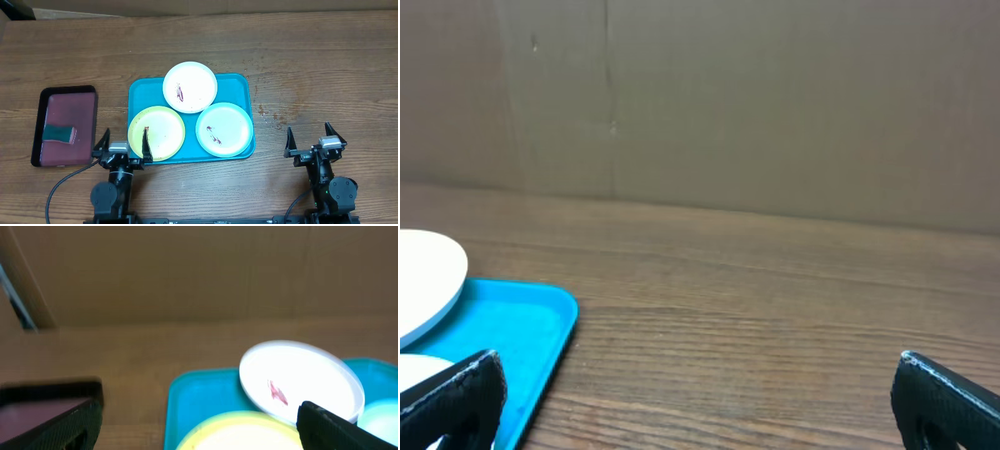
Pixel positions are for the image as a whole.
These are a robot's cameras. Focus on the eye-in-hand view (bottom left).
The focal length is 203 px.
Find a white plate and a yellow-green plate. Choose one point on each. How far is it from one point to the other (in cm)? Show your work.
White plate: at (301, 381), depth ≈ 34.5 cm
Yellow-green plate: at (242, 434), depth ≈ 26.9 cm
Offset in the image plane ≈ 13.0 cm
Depth offset = 34.5 − 26.9 = 7.6 cm
Total distance = √(offset in the image plane² + depth offset²) = √(13.0² + 7.6²) = 15.1 cm
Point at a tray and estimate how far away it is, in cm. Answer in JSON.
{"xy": [199, 400], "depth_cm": 33.2}
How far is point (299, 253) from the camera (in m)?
0.530
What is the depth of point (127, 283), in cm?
56.2
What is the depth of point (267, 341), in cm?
50.1
